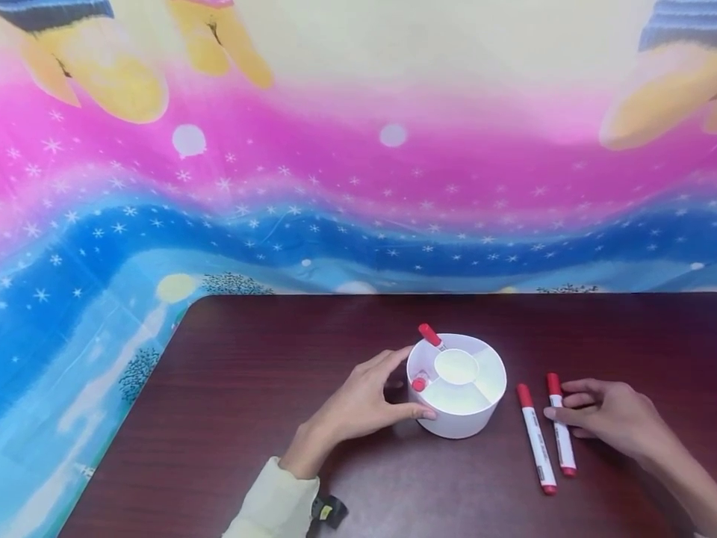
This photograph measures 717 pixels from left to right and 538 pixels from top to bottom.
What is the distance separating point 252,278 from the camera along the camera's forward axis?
655mm

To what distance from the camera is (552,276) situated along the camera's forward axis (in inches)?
24.17

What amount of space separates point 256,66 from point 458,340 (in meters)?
0.419

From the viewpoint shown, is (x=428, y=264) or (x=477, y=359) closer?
(x=477, y=359)

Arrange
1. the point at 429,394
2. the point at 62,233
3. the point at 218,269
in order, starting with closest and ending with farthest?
1. the point at 429,394
2. the point at 62,233
3. the point at 218,269

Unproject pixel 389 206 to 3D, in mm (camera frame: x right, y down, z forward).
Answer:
(38, -87, 445)

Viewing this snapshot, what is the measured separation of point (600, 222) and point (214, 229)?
52.9 cm

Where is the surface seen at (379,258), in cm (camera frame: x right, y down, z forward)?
(3.3, -1.8, 55.8)

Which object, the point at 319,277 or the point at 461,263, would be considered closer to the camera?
the point at 461,263

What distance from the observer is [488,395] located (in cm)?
40.8

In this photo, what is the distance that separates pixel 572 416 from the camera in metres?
0.445

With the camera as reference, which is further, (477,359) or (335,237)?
(335,237)

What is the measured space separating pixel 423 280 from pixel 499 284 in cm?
14.0

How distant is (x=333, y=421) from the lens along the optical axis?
0.397m

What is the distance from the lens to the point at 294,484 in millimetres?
358

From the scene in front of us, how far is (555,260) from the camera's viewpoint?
55.4cm

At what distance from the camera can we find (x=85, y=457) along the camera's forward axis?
45.9 centimetres

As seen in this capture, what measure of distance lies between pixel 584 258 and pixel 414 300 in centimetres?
28.7

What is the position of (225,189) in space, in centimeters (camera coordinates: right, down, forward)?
(-17.9, -11.8, 46.9)

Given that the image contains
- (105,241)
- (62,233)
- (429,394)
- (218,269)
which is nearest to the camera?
(429,394)

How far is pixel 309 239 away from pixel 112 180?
0.291m

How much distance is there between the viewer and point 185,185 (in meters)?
0.445

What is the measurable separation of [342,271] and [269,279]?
13.7cm
